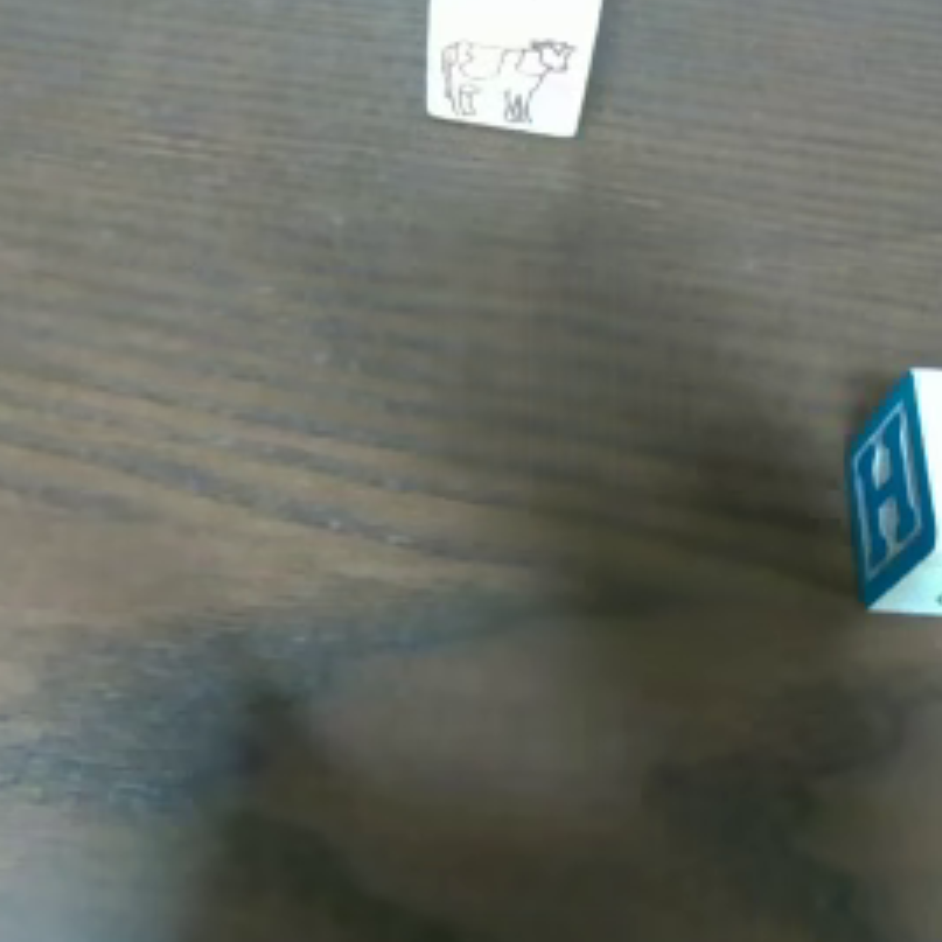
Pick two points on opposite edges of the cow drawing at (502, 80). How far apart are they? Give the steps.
Physical span ≈ 2.0 cm
Edge pixels: (442, 80), (544, 80)
Span in the image = 544 - 442 = 102 px
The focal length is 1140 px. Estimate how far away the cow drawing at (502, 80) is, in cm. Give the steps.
Distance = focal length * physical span / span in the image = 1140 * 2.0 / 102 = 22.4 cm
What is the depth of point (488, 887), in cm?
17.1
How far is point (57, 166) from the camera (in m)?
0.22
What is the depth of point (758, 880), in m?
0.17
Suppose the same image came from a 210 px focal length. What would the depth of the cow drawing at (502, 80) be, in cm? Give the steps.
Distance = focal length * physical span / span in the image = 210 * 2.0 / 102 = 4.1 cm
